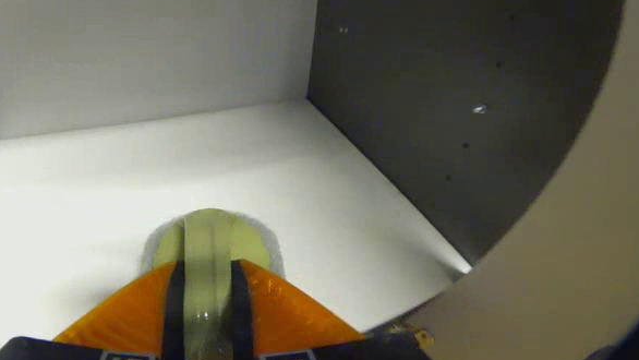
further back: pixel [472, 19] or the white cabinet floor near [121, 183]: white cabinet floor near [121, 183]
which farther pixel [368, 217] vs pixel [141, 250]: pixel [368, 217]
front-most of pixel [15, 224], pixel [125, 322]: pixel [125, 322]
depth at pixel [372, 332] (inches): 8
